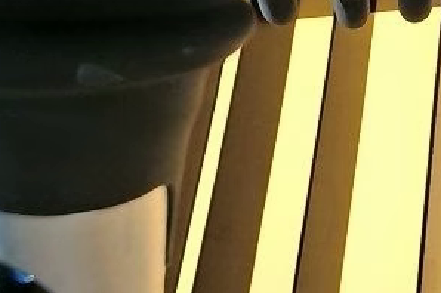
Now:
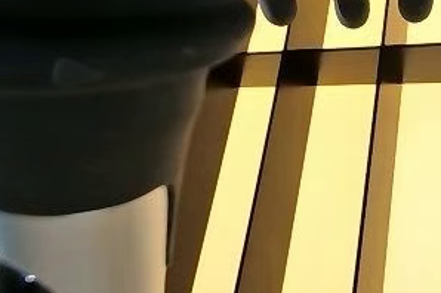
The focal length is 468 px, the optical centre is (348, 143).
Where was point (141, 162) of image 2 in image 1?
on the gripper
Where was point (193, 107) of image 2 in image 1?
on the gripper
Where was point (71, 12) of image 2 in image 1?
on the gripper
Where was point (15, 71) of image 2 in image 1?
on the gripper
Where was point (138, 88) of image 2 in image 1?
on the gripper
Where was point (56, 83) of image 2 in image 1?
on the gripper
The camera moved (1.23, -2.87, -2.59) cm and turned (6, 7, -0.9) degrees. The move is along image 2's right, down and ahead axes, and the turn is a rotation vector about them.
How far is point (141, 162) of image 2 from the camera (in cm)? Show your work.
Match in image 1: it moves with the camera, so can't triangulate
Depth ≈ 6.2 cm
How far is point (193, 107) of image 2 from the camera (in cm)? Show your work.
Match in image 1: it moves with the camera, so can't triangulate
Depth ≈ 6.8 cm
